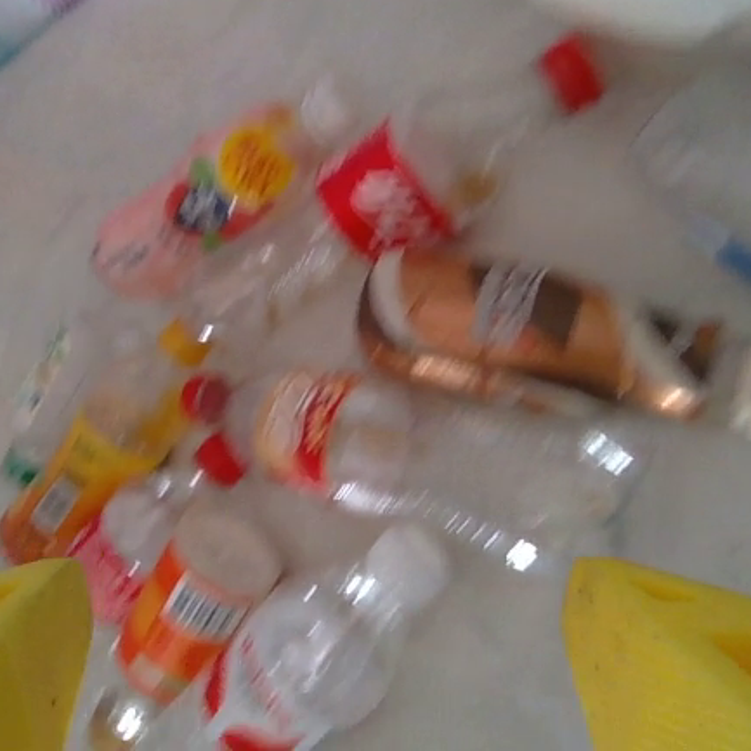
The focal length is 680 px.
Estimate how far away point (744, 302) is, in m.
0.253
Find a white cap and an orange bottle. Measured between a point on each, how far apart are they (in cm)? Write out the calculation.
White cap: pixel (404, 559), depth ≈ 28.7 cm
Orange bottle: pixel (136, 413), depth ≈ 41.1 cm
Offset in the image plane ≈ 15.3 cm
Depth offset = 41.1 - 28.7 = 12.4 cm
Total distance = sqrt(offset in the image plane^2 + depth offset^2) = sqrt(15.3^2 + 12.4^2) = 19.7 cm
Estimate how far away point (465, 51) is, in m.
0.363
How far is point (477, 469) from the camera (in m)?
0.308
